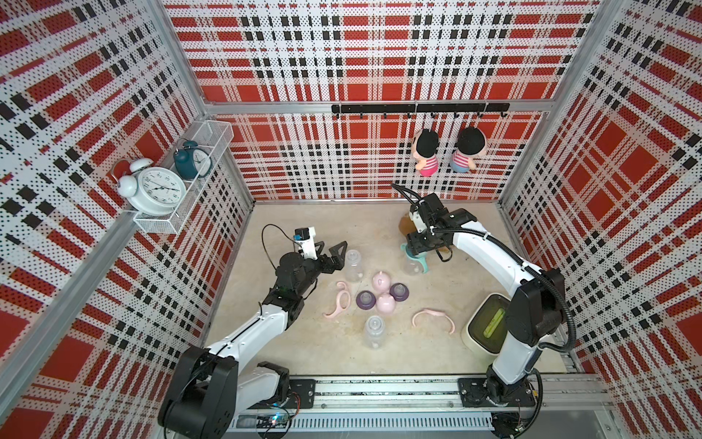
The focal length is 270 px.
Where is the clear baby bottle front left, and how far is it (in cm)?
(376, 333), 73.7 cm
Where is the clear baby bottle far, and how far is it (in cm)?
(409, 266), 99.6 cm
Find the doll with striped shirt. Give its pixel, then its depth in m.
(471, 144), 0.939 m
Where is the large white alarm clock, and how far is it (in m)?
(157, 191), 0.639 m
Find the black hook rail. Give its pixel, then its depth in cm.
(478, 108), 90.2 cm
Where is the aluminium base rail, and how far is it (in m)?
(424, 403), 0.743 m
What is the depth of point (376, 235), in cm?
112.0
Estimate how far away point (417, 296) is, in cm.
95.8
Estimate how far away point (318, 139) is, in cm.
103.8
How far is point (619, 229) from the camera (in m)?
0.707
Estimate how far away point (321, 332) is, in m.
0.866
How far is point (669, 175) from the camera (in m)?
0.592
